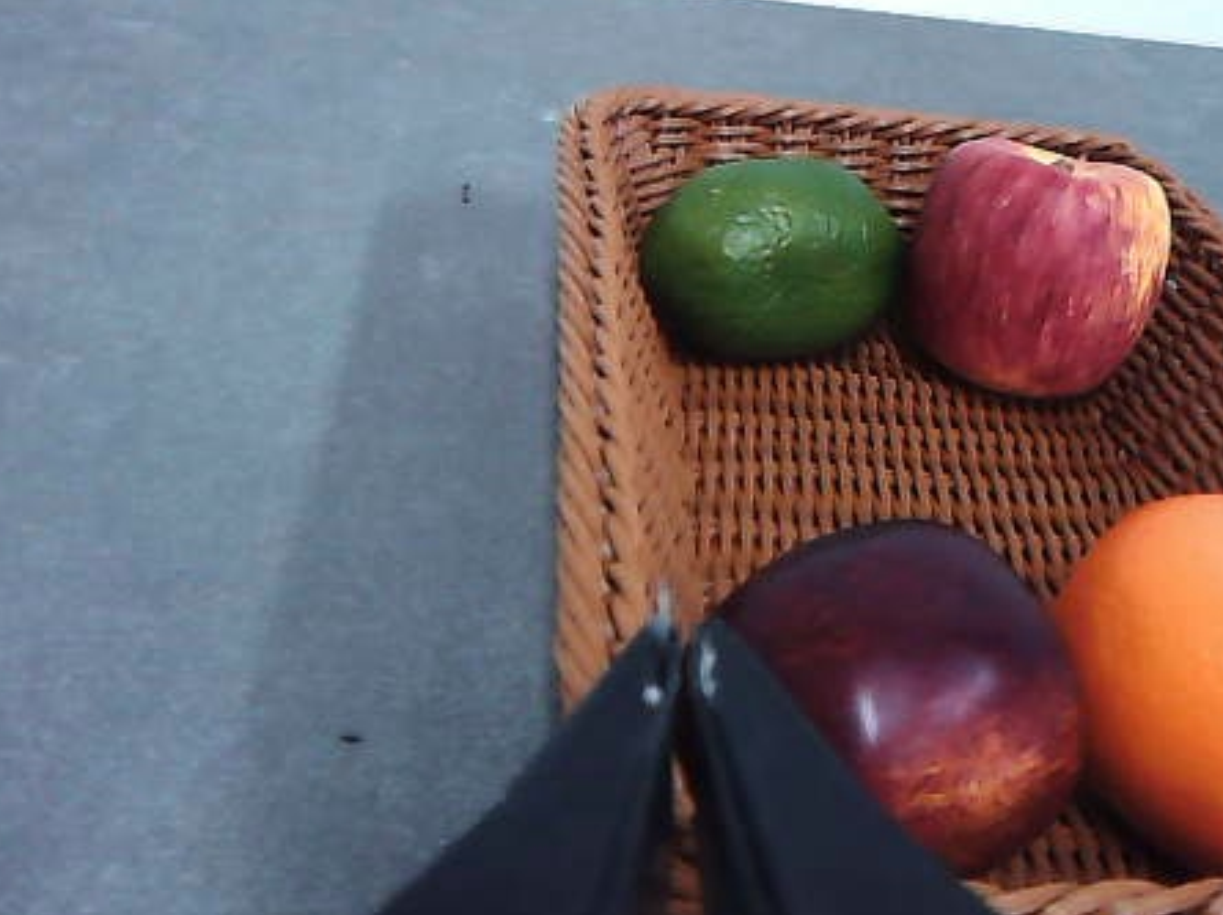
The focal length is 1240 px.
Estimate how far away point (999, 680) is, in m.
0.20
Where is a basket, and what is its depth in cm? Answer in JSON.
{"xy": [699, 465], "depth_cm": 32.6}
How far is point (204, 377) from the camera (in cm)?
34.8
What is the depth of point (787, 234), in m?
0.34
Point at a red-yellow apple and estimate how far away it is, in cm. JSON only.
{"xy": [1040, 251], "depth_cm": 33.3}
